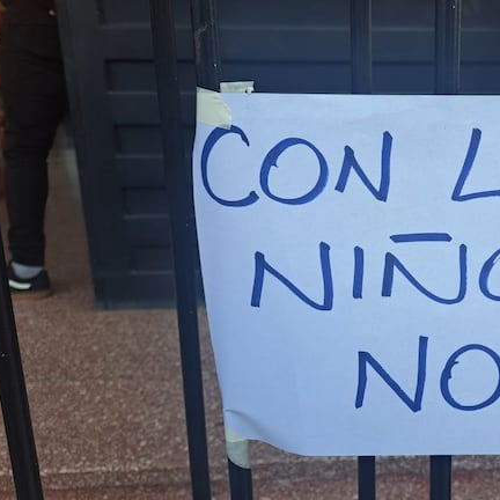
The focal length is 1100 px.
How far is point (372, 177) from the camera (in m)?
2.085
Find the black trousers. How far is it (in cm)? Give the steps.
Location: (30, 127)
Opposite edges: (28, 264), (32, 26)
Apparent size = √((32 - 28)² + (264 - 26)²) = 238 px
Physical size ≈ 76.0 cm
Depth = focal length × physical size / apparent size = 1100 × 76.0 / 238 = 351.3 cm
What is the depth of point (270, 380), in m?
2.163
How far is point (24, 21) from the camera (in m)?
3.432
